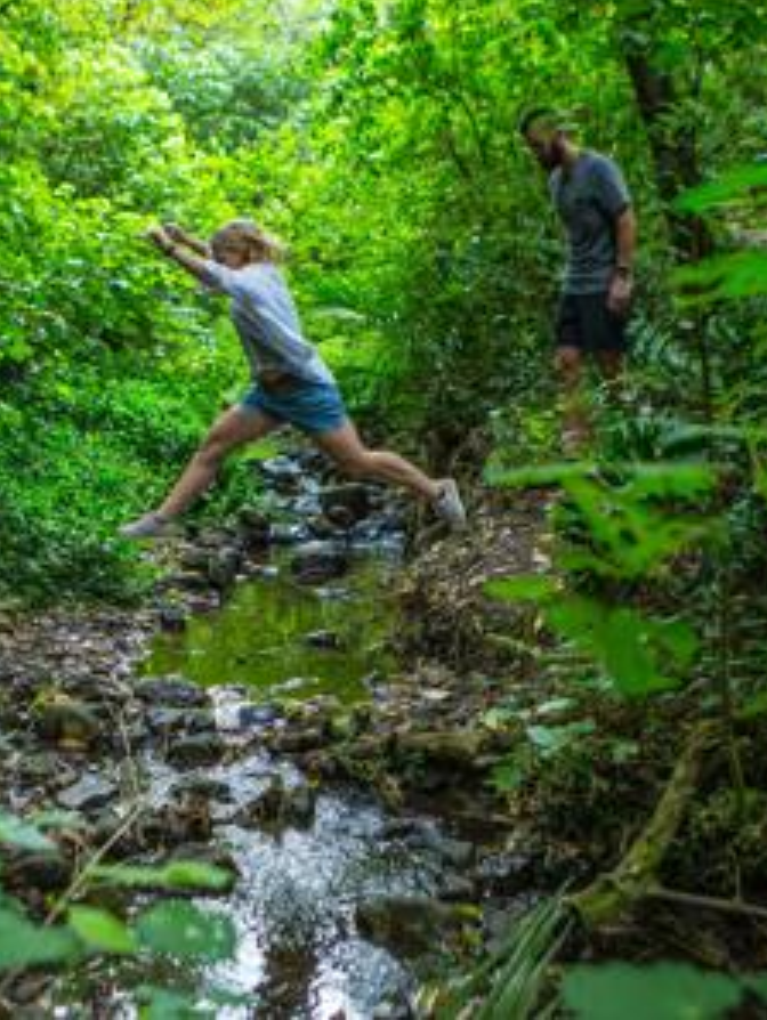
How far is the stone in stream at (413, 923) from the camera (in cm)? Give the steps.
Endpoints: (355, 924), (460, 924)
Actual size: about 26.5 cm
Apparent size = 460 - 355 = 105 px
Focal length: about 1010 px
Depth = focal length * actual size / apparent size = 1010 * 26.5 / 105 = 254.9 cm
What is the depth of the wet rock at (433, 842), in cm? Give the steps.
Endpoints: (385, 823), (474, 860)
Actual size: about 27.9 cm
Apparent size = sqrt((474 - 385)^2 + (860 - 823)^2) = 96 px
Depth = focal length * actual size / apparent size = 1010 * 27.9 / 96 = 293.5 cm
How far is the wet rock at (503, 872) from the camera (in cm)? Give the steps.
Endpoints: (478, 874), (532, 874)
Actual size: about 14.6 cm
Apparent size = 532 - 478 = 54 px
Depth = focal length * actual size / apparent size = 1010 * 14.6 / 54 = 273.1 cm
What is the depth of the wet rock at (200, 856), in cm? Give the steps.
Endpoints: (174, 850), (239, 874)
Actual size: about 19.3 cm
Apparent size = sqrt((239 - 174)^2 + (874 - 850)^2) = 69 px
Depth = focal length * actual size / apparent size = 1010 * 19.3 / 69 = 282.5 cm
